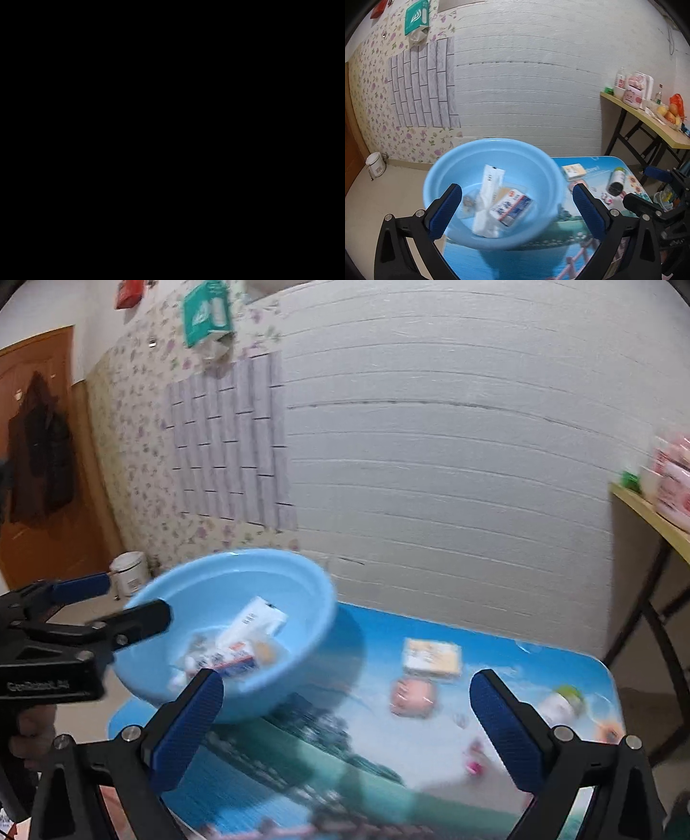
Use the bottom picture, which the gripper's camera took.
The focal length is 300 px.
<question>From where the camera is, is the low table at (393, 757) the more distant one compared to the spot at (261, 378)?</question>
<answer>Nope</answer>
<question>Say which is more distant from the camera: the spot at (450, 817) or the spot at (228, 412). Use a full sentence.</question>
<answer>In this photo, of the spot at (450, 817) and the spot at (228, 412), the more distant one is the spot at (228, 412).</answer>
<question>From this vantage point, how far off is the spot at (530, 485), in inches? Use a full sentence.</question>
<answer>The image puts the spot at (530, 485) at a depth of 23.3 inches.</answer>
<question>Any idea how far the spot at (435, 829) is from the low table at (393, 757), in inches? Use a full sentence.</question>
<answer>A straight line from the spot at (435, 829) to the low table at (393, 757) would be 3.2 inches long.</answer>
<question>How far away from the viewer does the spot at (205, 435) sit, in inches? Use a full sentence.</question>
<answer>Measured from the camera, the spot at (205, 435) is 37.2 inches away.</answer>
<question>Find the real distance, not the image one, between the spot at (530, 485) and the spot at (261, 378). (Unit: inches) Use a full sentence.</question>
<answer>The real-world distance between the spot at (530, 485) and the spot at (261, 378) is approximately 31.8 inches.</answer>
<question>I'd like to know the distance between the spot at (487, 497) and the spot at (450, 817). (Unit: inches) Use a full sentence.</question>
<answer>A string stretched from the spot at (487, 497) to the spot at (450, 817) would measure 26.7 inches.</answer>
